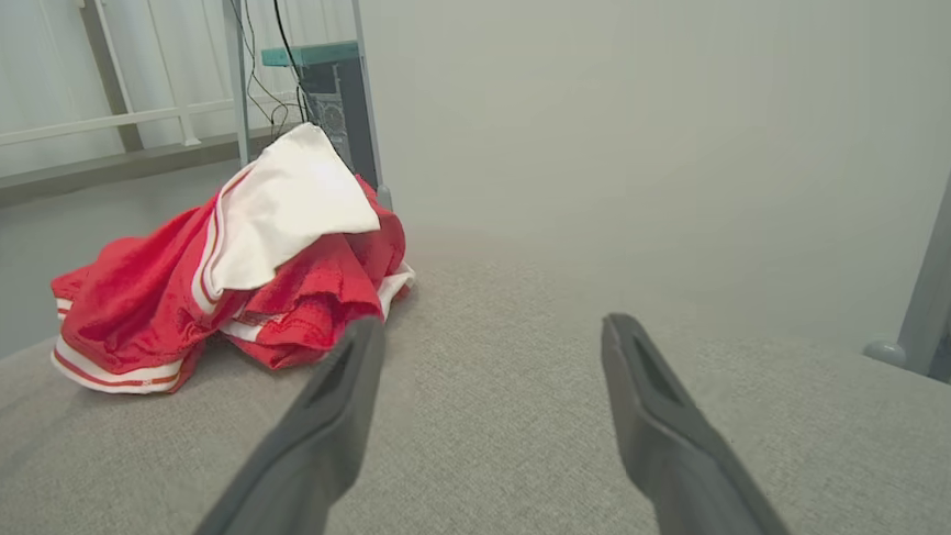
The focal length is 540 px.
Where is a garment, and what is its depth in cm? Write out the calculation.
Location: (272, 264)
Edge pixels: (80, 384), (375, 200)
Apparent size = √((375 − 80)² + (384 − 200)²) = 348 px
Physical size ≈ 20.4 cm
Depth = focal length × physical size ÷ apparent size = 540 × 20.4 ÷ 348 = 31.7 cm
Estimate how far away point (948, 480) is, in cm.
22.7
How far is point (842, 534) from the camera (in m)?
0.203
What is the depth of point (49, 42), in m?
2.286
